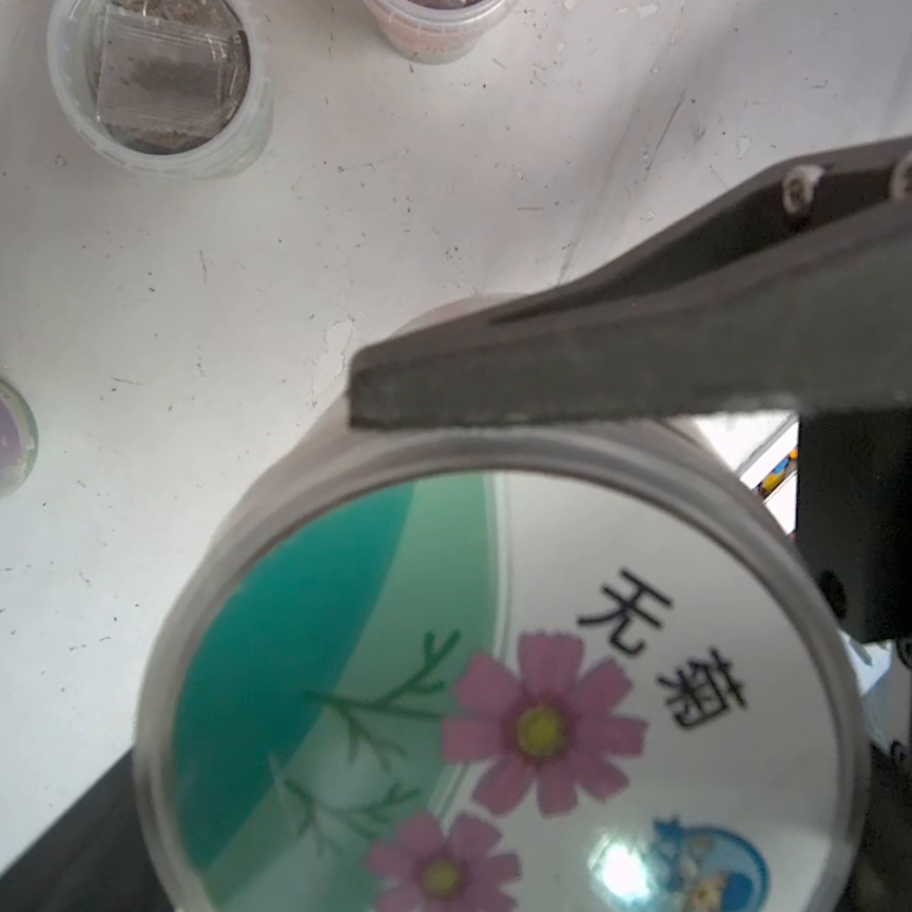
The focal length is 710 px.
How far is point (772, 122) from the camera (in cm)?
33.7
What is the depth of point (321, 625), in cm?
7.3
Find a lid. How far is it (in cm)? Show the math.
Location: (499, 735)
Endpoints: (139, 743), (861, 734)
Size in pixels = sqrt((861 - 139)**2 + (743 - 734)**2) = 722 px
Actual size ~ 7.8 cm
Depth = focal length * actual size / size in pixels = 710 * 7.8 / 722 = 7.7 cm
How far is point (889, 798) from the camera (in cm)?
8.0
